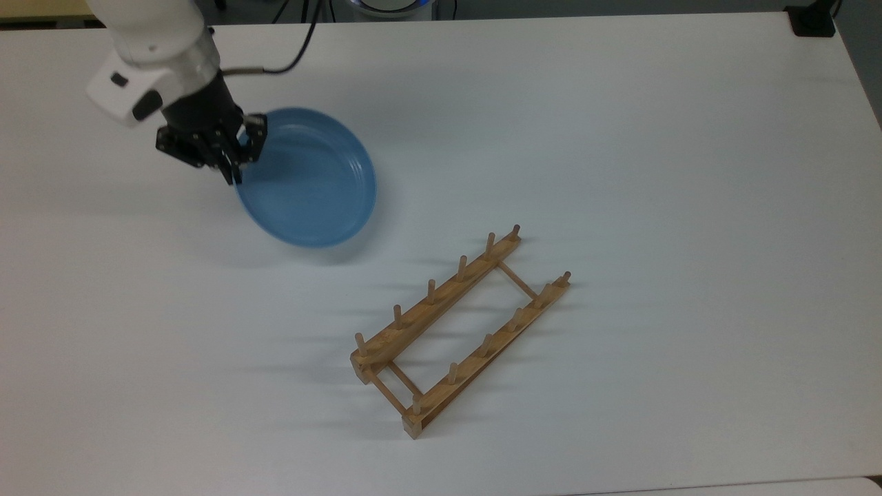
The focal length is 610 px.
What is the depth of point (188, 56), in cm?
58.3
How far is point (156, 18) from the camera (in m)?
0.537
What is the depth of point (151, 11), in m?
0.531
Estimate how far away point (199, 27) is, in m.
0.585
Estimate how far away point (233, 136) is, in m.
0.712
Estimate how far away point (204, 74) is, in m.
0.609
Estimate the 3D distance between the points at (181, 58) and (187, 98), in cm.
5.6
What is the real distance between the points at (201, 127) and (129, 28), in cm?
13.6
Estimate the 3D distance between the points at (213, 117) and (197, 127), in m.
0.020
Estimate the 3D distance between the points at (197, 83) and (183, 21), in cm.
6.4
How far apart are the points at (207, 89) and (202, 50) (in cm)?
4.7
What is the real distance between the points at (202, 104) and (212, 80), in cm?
2.6
